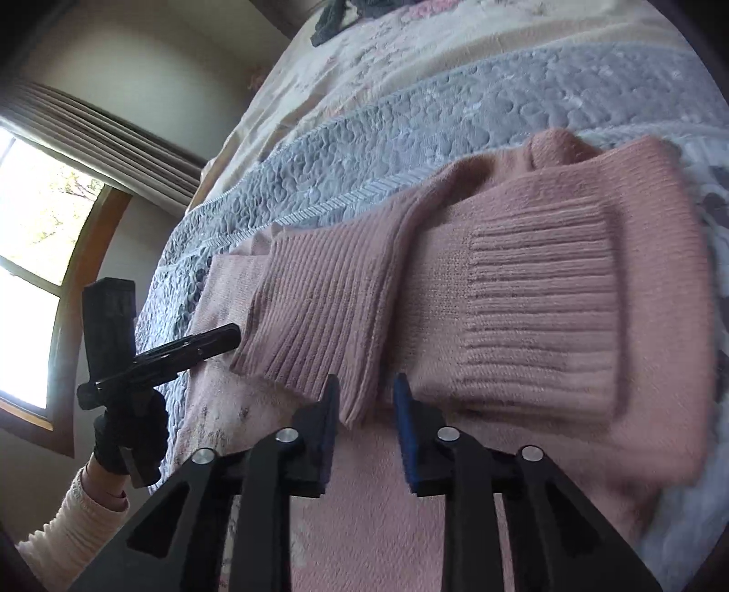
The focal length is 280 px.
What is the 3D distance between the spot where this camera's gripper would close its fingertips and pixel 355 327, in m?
0.038

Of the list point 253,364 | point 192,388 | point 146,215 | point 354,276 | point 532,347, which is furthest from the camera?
point 146,215

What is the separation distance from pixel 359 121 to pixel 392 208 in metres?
0.221

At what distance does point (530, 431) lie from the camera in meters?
0.092

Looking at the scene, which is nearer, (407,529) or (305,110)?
(407,529)

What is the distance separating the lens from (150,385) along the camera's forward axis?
6.35 inches

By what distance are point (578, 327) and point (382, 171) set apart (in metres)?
0.224

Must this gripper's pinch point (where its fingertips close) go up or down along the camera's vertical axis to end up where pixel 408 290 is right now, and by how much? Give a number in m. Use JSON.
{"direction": "up", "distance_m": 0.047}

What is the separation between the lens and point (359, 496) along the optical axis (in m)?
0.135

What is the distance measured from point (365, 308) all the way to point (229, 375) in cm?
19.9

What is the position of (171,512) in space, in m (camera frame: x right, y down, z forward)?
(-0.050, 0.053, 0.045)

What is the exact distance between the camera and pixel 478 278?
12.6cm

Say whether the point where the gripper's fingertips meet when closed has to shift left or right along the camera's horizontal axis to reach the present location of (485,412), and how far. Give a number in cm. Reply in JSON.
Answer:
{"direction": "right", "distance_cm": 5.1}

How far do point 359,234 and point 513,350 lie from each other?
0.412 feet

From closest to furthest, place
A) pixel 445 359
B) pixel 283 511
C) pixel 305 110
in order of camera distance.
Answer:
pixel 283 511 < pixel 445 359 < pixel 305 110

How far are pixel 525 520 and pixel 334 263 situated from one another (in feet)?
0.595

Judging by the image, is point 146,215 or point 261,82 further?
point 261,82

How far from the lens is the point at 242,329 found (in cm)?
27.7

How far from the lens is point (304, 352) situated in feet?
0.584

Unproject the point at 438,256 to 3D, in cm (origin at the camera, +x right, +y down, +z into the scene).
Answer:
(4.1, -2.9, 14.7)

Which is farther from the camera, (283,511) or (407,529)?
(407,529)

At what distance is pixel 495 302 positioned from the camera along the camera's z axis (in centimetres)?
11.6

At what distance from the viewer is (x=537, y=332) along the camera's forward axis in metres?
0.099

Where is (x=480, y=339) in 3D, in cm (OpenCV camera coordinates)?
(5.2, 1.3, 11.6)

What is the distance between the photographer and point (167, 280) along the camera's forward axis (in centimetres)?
55.0

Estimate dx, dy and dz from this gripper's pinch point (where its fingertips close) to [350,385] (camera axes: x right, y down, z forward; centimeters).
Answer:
(-0.8, 0.3, 1.3)

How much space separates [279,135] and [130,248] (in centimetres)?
115.9
